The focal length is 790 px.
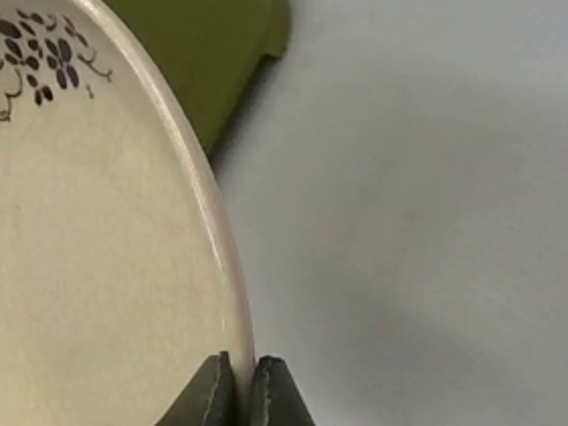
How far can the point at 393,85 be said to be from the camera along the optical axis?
416 millimetres

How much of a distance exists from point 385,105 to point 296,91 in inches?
2.67

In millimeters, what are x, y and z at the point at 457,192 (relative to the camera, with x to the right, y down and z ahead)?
(79, -9, 364)

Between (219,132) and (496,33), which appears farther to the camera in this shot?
(219,132)

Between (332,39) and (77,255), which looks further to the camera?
(332,39)

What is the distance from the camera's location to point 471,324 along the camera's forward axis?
1.091 feet

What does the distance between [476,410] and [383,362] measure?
5.2 centimetres

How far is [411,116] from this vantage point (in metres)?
0.400

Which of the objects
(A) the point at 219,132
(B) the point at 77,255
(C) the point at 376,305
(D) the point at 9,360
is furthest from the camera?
(A) the point at 219,132

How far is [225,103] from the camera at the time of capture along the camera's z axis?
18.01 inches

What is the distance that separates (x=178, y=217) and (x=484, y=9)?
0.275 metres

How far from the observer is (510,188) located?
0.347 m

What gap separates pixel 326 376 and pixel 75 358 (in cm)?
18.0

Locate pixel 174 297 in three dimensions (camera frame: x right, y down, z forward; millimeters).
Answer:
(-25, 19, 178)

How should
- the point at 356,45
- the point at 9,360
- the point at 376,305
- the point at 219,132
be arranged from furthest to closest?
the point at 219,132 > the point at 356,45 > the point at 376,305 > the point at 9,360

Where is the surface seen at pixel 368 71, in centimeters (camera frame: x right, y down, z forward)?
(4.5, -7.5, 43.2)

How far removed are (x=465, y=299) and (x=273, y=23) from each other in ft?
0.702

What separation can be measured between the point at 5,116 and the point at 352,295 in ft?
0.685

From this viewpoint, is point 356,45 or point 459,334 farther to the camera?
point 356,45

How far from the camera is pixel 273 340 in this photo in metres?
0.401

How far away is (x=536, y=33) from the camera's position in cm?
37.1

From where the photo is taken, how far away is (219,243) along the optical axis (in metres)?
0.141

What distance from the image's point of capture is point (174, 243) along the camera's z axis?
0.574ft
